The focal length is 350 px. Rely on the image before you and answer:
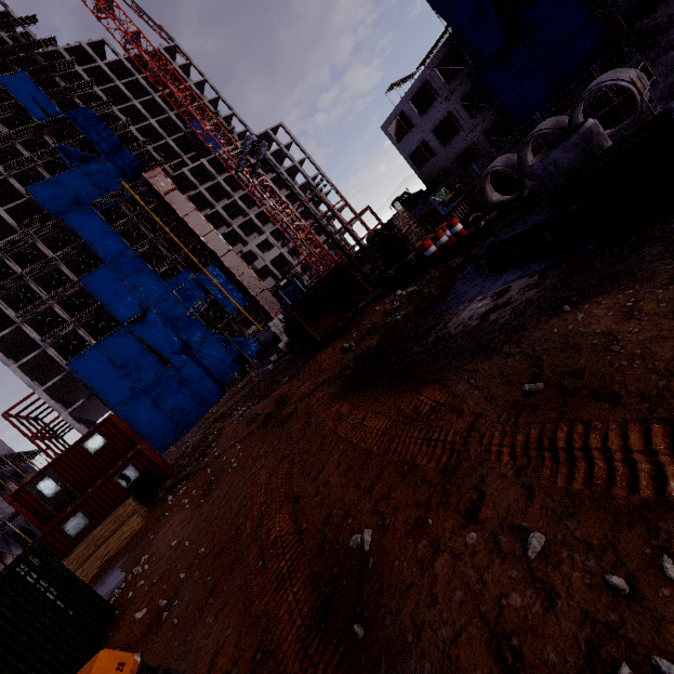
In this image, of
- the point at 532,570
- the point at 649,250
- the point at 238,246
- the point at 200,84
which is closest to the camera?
the point at 532,570

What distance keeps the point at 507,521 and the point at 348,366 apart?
8.59 m

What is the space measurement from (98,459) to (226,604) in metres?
19.2

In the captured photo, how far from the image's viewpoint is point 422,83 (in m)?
39.9

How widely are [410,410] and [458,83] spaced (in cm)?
3828

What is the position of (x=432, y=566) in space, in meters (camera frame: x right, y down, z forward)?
(0.82, 1.97, 2.97)

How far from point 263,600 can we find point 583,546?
416 centimetres

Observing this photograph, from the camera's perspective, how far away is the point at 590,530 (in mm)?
2464

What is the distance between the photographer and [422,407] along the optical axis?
18.6 ft

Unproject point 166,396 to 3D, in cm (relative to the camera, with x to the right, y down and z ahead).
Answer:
(-2309, 805, 4650)

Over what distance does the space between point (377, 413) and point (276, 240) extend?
6473 centimetres

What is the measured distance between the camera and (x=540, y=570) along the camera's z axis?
7.94 feet

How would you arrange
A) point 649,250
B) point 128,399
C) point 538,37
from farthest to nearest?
point 128,399, point 538,37, point 649,250

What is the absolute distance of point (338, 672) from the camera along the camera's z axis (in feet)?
9.88

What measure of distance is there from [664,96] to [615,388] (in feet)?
17.3

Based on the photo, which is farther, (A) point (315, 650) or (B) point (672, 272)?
(B) point (672, 272)

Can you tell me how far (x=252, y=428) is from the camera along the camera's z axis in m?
14.3

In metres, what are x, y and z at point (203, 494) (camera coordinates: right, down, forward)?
(-4.76, 5.65, 12.30)

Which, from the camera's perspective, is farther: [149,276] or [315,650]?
[149,276]

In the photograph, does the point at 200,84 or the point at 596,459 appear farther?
the point at 200,84

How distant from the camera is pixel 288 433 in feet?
33.0

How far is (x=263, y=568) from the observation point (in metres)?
5.34

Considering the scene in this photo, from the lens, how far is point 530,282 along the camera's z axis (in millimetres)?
6687
